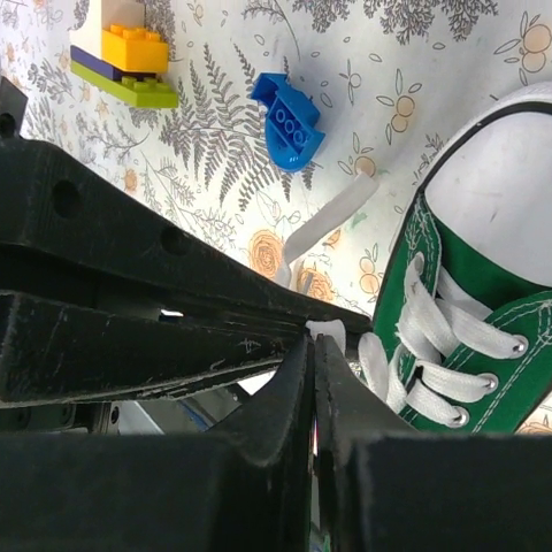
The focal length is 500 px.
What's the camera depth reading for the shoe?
16.0 centimetres
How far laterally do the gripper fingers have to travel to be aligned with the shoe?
6.9 centimetres to the right
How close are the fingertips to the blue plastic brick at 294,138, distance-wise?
13.7 centimetres
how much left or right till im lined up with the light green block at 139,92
11.7 centimetres to the left
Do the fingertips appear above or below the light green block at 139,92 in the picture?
below
